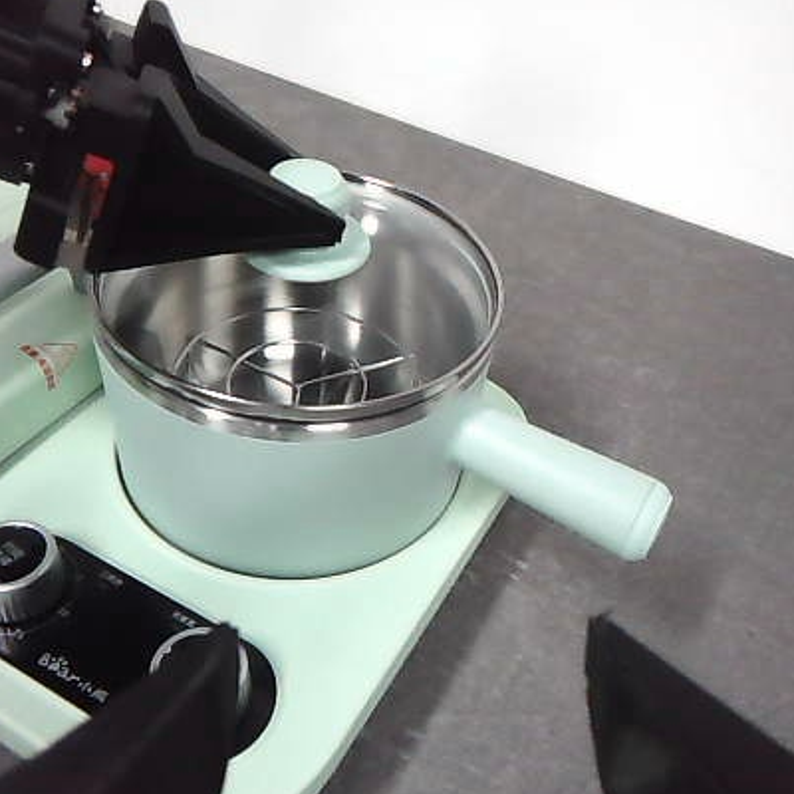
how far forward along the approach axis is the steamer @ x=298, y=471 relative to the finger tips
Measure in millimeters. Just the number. 180
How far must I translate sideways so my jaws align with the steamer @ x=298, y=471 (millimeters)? 39 left
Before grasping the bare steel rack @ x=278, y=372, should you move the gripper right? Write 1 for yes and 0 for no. 0
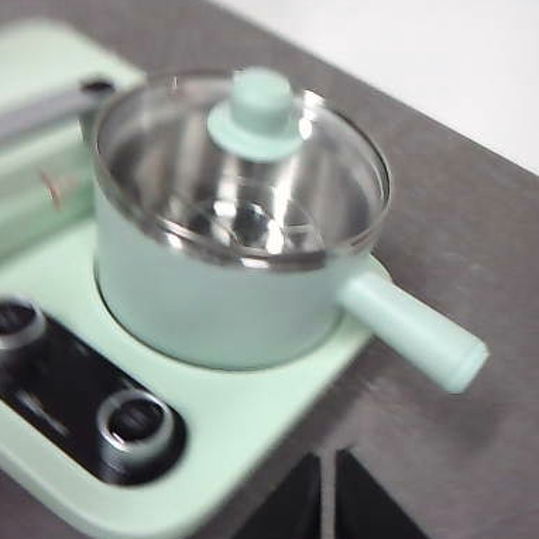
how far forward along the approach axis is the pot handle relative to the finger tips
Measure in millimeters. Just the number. 195
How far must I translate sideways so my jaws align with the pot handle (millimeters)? 46 right
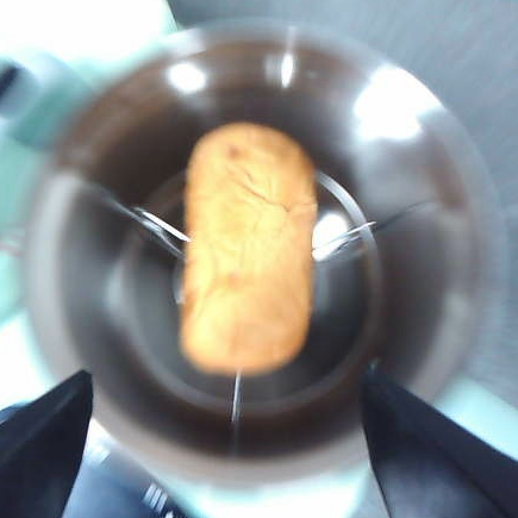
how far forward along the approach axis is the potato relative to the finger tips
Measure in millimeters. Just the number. 58
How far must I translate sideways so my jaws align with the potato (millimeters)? 6 right
